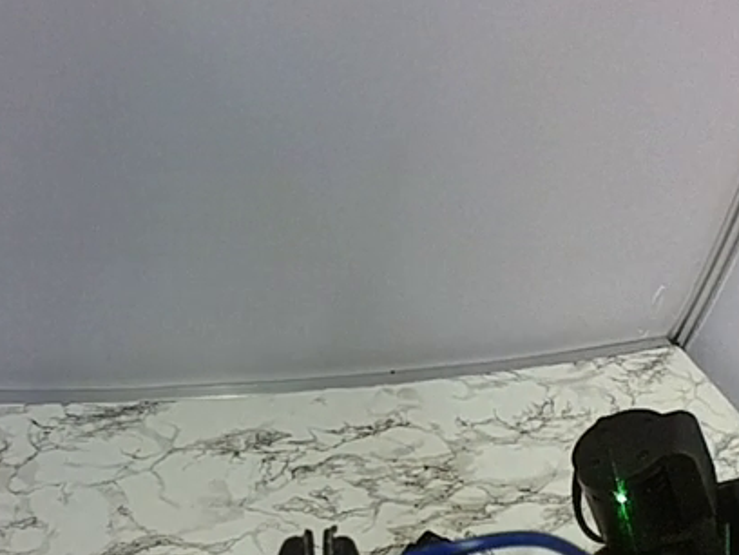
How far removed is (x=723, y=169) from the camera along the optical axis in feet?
2.602

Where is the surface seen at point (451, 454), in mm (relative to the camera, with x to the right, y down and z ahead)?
(95, 200, 673)

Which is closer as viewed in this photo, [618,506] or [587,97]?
[618,506]

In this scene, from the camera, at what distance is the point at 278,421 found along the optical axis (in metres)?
0.670

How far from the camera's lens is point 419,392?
0.751 metres

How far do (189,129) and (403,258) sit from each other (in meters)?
0.282

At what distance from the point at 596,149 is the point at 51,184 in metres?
0.601

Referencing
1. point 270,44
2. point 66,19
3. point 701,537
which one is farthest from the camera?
point 270,44

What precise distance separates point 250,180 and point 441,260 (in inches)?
9.82

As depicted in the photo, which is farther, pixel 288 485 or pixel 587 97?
pixel 587 97

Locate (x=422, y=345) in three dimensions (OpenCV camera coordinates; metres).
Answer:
(0.069, 0.087, 0.781)

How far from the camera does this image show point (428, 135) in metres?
0.609

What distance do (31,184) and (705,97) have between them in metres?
0.800

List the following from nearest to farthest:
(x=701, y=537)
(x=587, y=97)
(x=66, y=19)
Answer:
(x=701, y=537) < (x=66, y=19) < (x=587, y=97)

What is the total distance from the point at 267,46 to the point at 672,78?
49.8 centimetres

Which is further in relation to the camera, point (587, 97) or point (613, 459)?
point (587, 97)

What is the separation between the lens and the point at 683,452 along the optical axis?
0.272 metres

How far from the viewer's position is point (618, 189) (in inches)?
29.16

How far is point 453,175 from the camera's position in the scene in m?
0.646

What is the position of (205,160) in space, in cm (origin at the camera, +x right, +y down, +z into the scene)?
(-15.2, -10.9, 54.8)

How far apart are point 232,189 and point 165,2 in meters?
0.191

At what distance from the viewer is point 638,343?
3.040 feet

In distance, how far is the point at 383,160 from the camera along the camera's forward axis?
60.9cm
